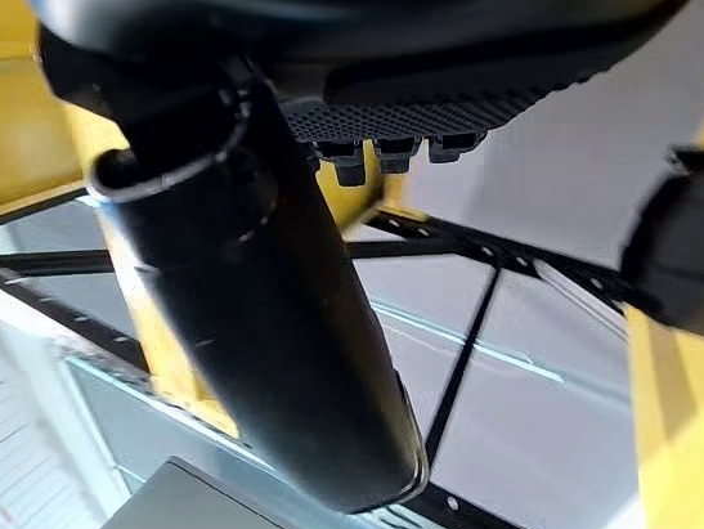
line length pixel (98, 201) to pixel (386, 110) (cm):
4.3
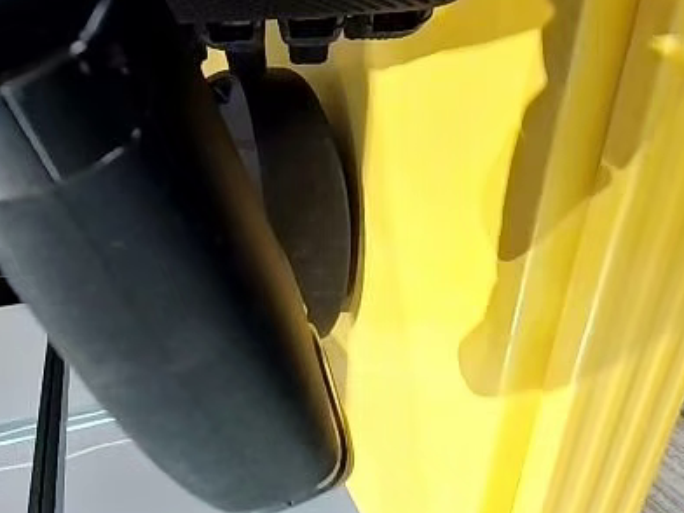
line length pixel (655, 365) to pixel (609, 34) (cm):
7.2
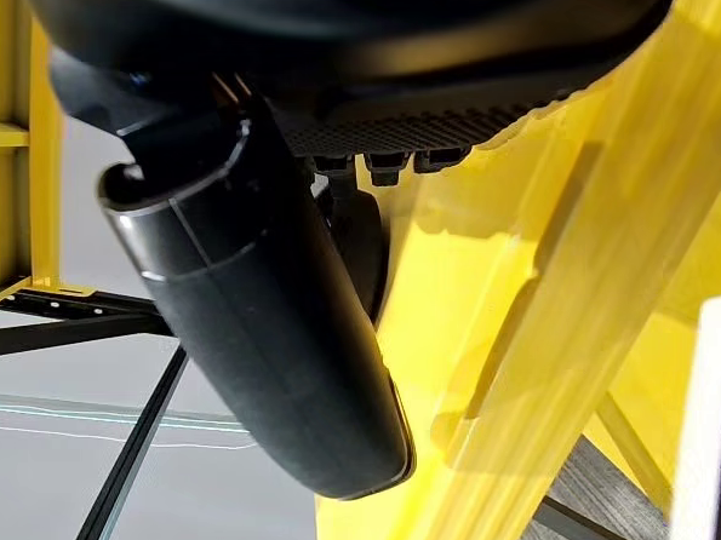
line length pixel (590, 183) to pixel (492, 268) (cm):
3.3
